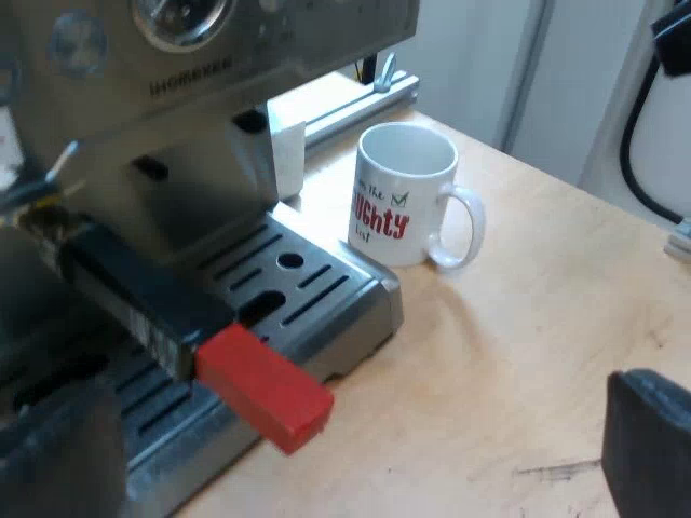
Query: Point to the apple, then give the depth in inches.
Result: The camera can't see the apple from here.
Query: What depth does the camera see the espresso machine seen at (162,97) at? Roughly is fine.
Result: ~9 inches
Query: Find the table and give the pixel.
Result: (541,357)
